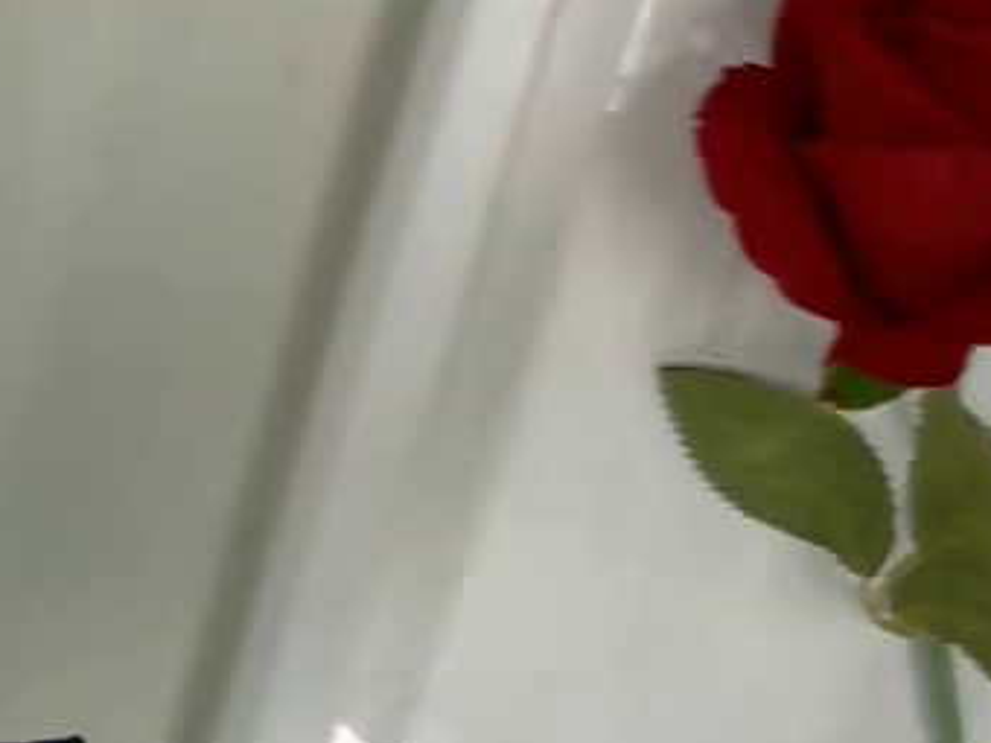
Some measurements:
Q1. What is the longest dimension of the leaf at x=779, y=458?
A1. 5.0 centimetres

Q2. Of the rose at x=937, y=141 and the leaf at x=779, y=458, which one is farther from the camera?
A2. the leaf

